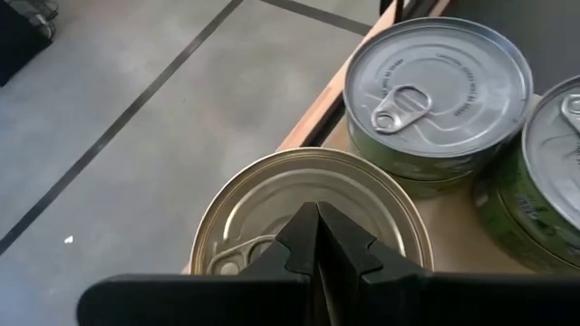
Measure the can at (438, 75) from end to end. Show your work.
Physical size ≈ 8.7 cm
Endpoints: (438, 17), (438, 179)
Size in the image = 179 − 17 = 162 px
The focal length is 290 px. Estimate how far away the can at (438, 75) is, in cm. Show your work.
Distance = focal length × physical size ÷ size in the image = 290 × 8.7 ÷ 162 = 15.6 cm
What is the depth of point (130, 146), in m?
1.450
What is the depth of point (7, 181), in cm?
152.6
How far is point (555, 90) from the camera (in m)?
0.129
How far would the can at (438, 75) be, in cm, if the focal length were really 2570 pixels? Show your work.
Distance = focal length × physical size ÷ size in the image = 2570 × 8.7 ÷ 162 = 138.0 cm
